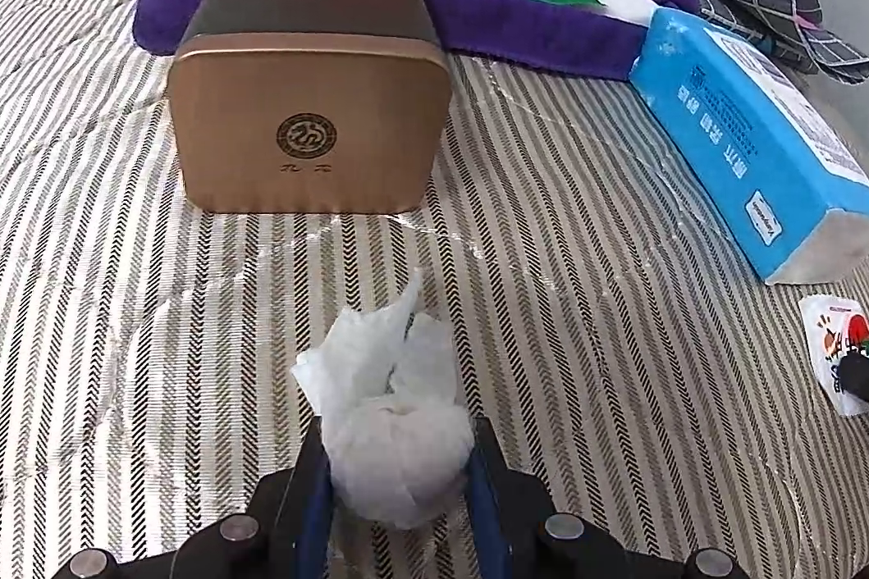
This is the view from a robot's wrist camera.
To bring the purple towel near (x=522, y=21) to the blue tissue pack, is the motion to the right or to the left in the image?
right
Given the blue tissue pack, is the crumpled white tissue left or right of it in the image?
left
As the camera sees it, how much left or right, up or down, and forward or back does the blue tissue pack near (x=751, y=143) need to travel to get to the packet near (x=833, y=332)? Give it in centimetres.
right by 6.0, then down by 8.8, then forward by 0.4
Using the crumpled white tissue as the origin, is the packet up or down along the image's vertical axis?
up
